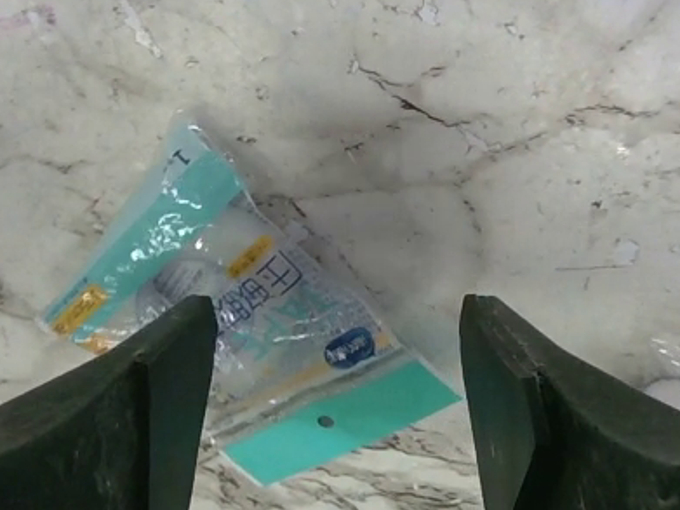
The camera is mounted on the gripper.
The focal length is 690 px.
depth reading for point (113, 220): 17.8 cm
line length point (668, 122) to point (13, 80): 15.2 cm
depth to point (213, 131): 16.3 cm
